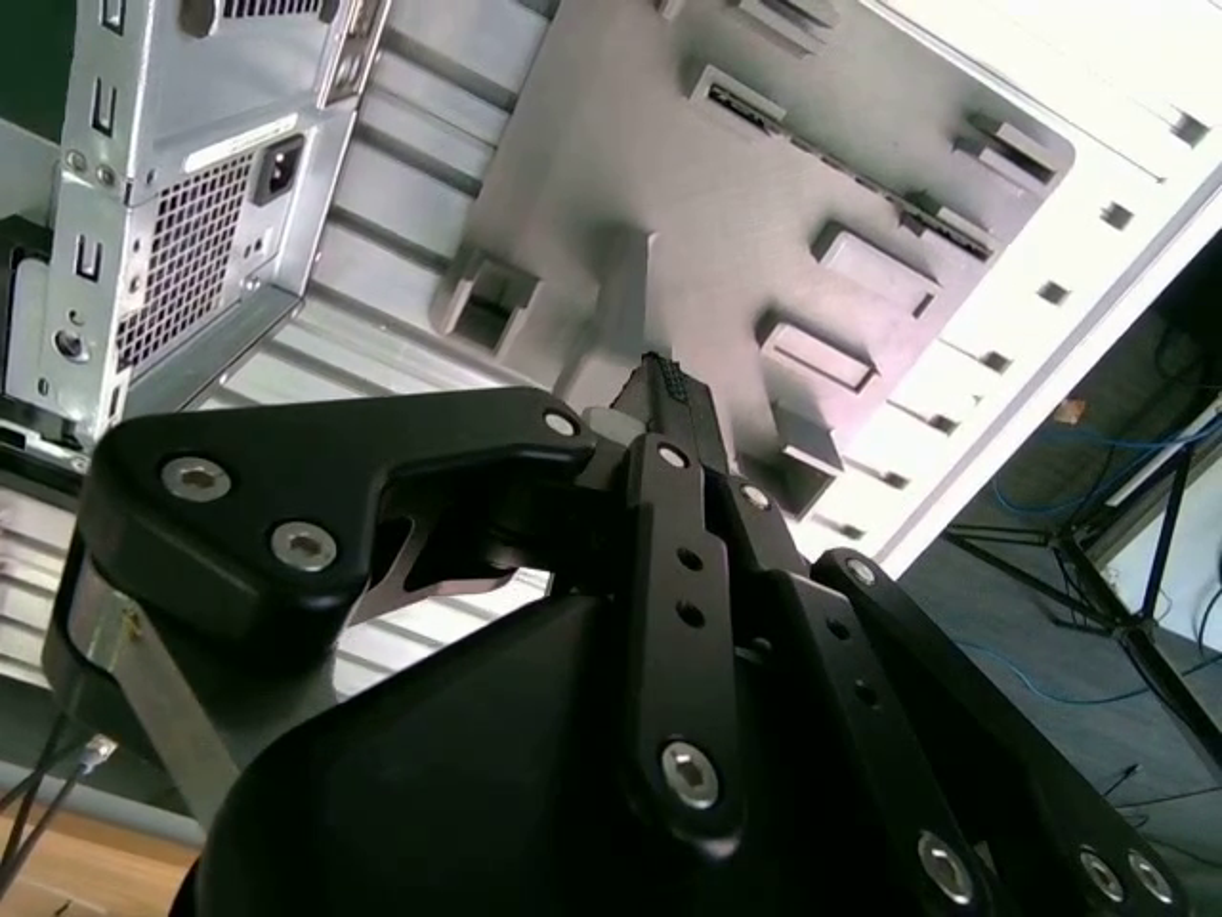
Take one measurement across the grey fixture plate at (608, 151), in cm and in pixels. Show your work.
Real span ~ 21.4 cm
Edges: (514, 116), (959, 303)
Span in pixels = sqrt((959 - 514)**2 + (303 - 116)**2) = 483 px
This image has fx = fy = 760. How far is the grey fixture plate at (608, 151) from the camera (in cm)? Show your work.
Depth = focal length * real span / span in pixels = 760 * 21.4 / 483 = 33.7 cm
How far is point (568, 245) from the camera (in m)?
0.339
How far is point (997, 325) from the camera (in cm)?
35.6
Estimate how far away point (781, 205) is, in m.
0.326
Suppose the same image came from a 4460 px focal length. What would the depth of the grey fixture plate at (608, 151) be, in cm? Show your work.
Depth = focal length * real span / span in pixels = 4460 * 21.4 / 483 = 197.6 cm
